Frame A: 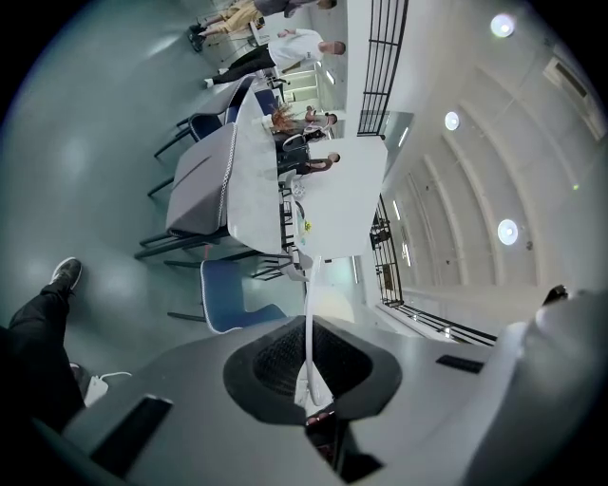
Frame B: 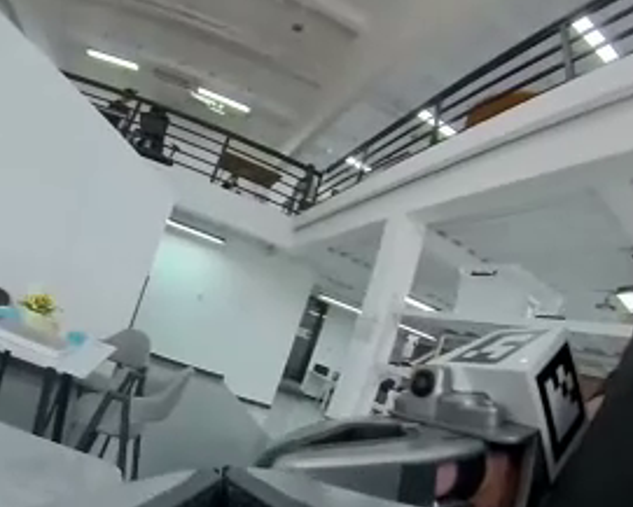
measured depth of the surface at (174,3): 5.16 m.
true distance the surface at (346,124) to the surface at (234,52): 2.48 m.
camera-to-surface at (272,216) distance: 5.21 m.
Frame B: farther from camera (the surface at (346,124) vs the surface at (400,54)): The surface at (346,124).
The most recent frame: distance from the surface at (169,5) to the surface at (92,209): 4.63 m.
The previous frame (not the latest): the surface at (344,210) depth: 3.71 m.
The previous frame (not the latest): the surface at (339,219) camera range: 3.69 m.
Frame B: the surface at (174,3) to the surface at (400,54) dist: 3.87 m.
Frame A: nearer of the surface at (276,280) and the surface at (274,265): The surface at (274,265).
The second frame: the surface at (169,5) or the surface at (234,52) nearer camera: The surface at (169,5).
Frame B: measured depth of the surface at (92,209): 2.76 m.
